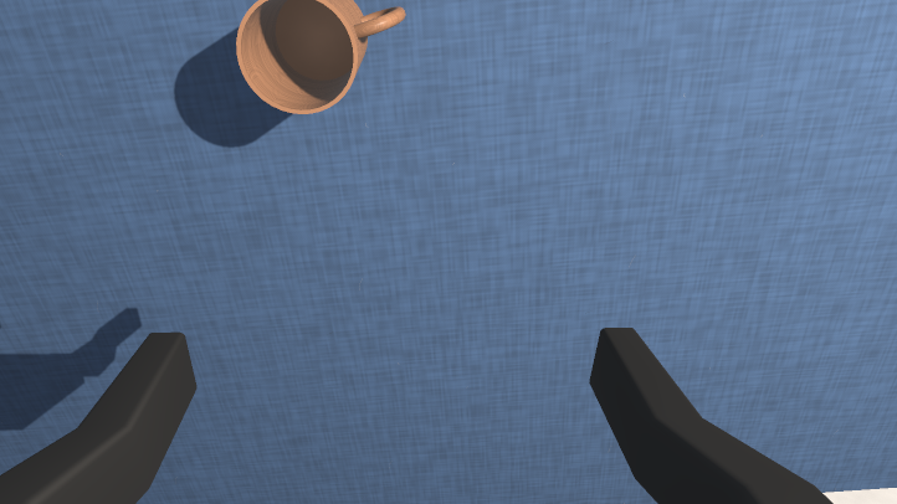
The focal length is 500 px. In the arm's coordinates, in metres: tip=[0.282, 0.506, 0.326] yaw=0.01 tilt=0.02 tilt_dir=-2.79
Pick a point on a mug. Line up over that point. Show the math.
Mug: pixel (306, 46)
Spot straight below the gripper: (401, 74)
Gap right in the picture ≈ -0.085 m
Gap up in the picture ≈ 0.025 m
Picture right, in the arm's axes = (cos(yaw), sin(yaw)) = (cos(0.01), sin(0.01)) = (1.000, 0.010)
Picture up, in the arm's axes = (-sin(yaw), cos(yaw)) = (-0.010, 1.000)
Move = gap right * picture right + gap up * picture up = -0.085 * (1.000, 0.010) + 0.025 * (-0.010, 1.000) = (-0.085, 0.024) m
Goal = tip + move = (0.282, 0.506) + (-0.085, 0.024) = (0.197, 0.530) m
Length of the move = sqrt((-0.085)^2 + 0.024^2) = 0.088 m
Lined up before the move (within 0.02 m)? 0.088 >= 0.02, so no
